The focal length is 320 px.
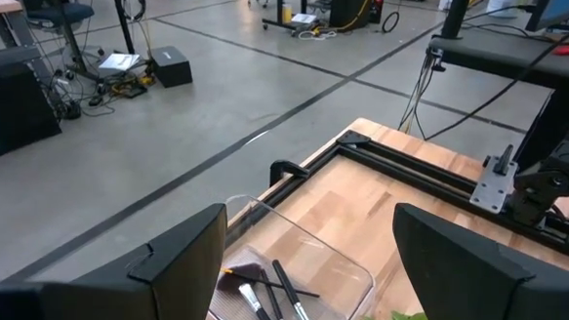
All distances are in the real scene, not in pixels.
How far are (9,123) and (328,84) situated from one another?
251.8 centimetres

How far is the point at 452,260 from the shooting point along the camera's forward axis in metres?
0.076

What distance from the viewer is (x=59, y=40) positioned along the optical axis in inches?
133.77

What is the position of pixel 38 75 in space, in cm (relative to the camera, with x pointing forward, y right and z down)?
(230.4, -182.0, -62.5)

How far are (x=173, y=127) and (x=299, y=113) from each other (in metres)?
1.005

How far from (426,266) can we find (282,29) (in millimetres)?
4740

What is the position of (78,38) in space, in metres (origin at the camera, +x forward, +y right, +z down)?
(3.607, -2.381, -1.406)

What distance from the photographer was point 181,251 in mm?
71

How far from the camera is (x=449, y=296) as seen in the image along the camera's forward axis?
0.077 m

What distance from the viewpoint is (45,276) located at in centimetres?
141.7

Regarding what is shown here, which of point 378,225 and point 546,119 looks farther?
point 546,119

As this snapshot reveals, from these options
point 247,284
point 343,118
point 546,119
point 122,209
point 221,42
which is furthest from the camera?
point 221,42

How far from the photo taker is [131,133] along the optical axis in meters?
2.365

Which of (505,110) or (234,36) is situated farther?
(234,36)

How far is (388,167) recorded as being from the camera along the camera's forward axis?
67.3 centimetres

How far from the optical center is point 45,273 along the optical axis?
1426 mm

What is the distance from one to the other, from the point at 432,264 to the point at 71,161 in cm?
247.8

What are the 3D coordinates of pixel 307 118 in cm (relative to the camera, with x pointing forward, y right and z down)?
(256.0, 18.9, -33.5)

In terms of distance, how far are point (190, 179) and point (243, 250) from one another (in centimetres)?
153.1

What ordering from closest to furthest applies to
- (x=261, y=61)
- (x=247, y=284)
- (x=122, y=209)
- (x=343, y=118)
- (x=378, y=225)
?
(x=247, y=284) → (x=378, y=225) → (x=122, y=209) → (x=343, y=118) → (x=261, y=61)

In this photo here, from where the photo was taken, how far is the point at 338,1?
4.265m

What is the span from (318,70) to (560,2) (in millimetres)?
2699

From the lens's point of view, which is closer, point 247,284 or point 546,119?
point 247,284
